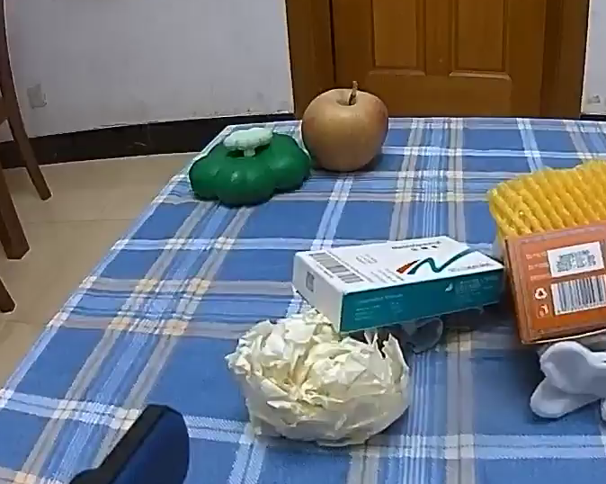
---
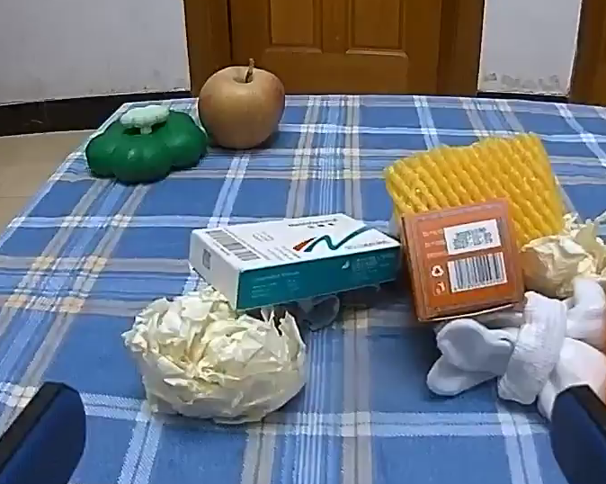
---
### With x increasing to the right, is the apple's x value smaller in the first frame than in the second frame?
no

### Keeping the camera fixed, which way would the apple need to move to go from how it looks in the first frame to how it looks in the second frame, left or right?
left

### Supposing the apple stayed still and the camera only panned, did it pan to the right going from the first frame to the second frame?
yes

